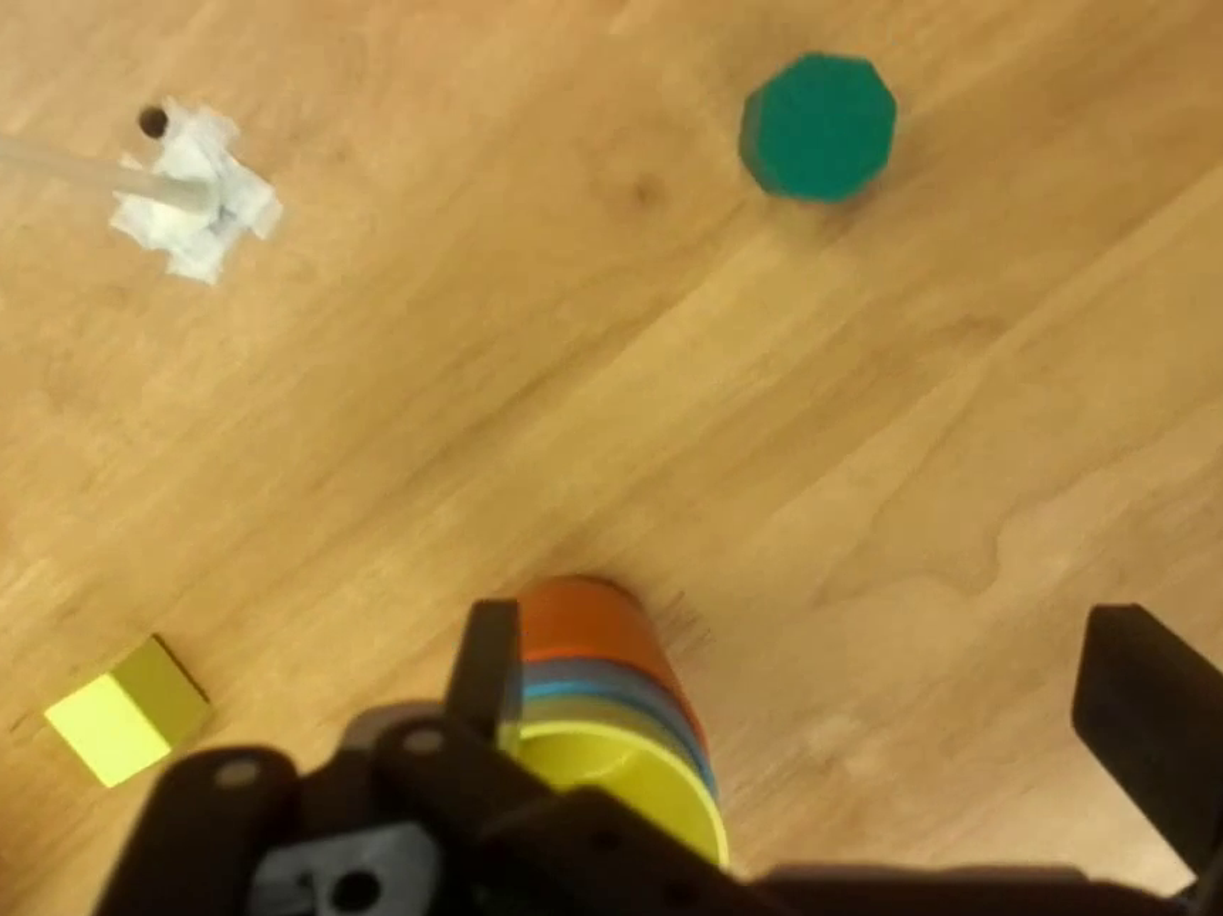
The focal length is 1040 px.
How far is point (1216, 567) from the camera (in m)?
0.37
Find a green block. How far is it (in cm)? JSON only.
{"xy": [820, 115], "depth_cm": 28.3}
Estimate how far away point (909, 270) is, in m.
0.33
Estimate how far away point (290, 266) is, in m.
0.33
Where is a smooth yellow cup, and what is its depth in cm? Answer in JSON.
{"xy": [649, 778], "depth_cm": 25.6}
